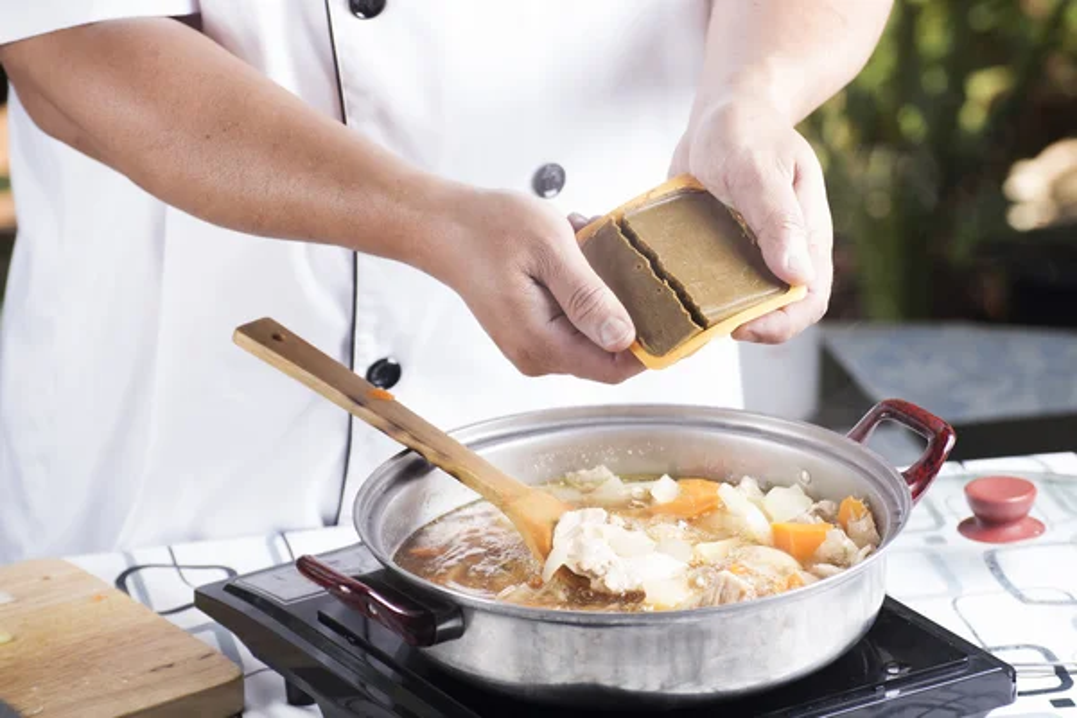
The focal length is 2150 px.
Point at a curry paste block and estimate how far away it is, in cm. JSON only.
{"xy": [682, 270], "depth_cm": 125.4}
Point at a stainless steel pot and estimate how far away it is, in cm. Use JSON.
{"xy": [638, 638], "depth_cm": 105.4}
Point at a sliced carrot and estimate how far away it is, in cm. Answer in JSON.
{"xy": [691, 499], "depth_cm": 124.3}
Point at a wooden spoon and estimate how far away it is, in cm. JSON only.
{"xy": [408, 431], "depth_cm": 120.0}
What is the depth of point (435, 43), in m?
1.48
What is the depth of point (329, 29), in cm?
145.7
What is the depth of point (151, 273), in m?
1.55
